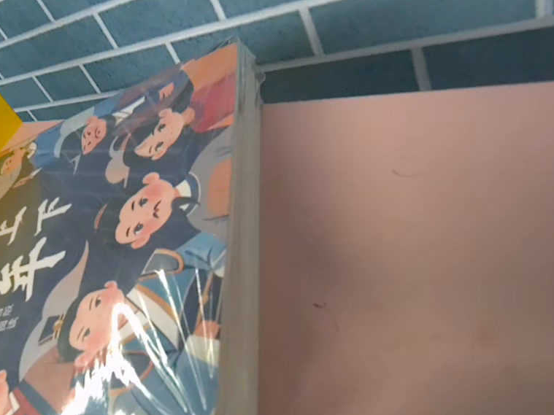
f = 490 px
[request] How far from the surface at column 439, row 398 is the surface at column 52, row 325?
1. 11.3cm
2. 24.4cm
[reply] 1. 11.3cm
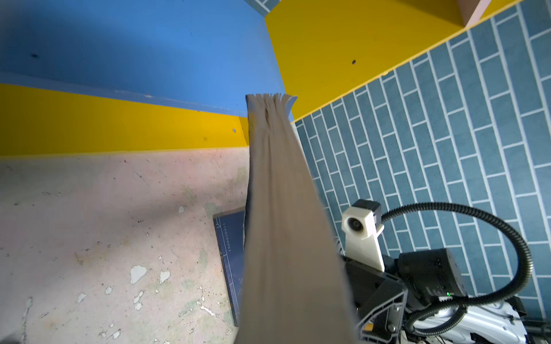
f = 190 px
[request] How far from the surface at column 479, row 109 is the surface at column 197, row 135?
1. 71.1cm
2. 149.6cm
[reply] 1. 71.1cm
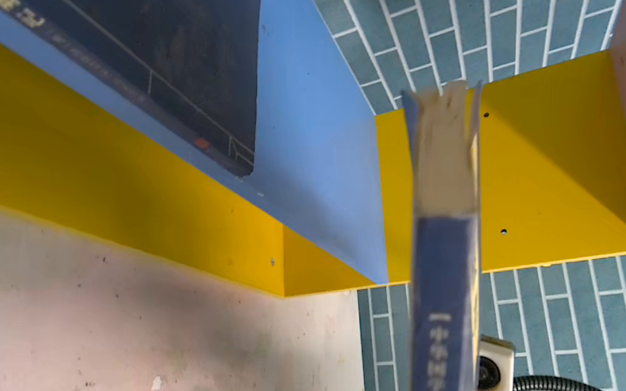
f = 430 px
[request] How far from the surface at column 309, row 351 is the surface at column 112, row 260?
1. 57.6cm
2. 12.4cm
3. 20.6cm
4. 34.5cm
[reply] 4. 34.5cm
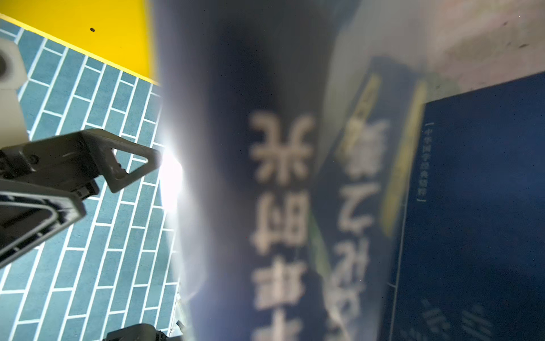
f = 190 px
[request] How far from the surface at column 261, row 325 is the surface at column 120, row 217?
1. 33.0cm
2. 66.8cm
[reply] 2. 66.8cm
